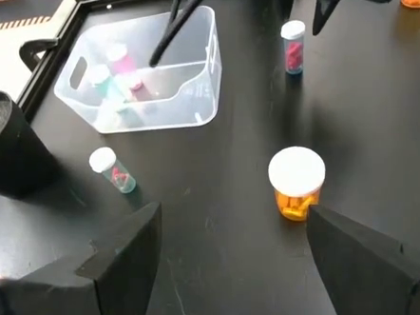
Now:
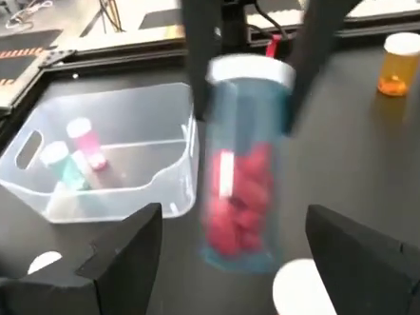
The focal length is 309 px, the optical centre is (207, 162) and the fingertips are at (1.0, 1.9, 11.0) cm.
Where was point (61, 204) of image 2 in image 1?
[107, 117]
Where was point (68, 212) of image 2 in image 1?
[113, 124]
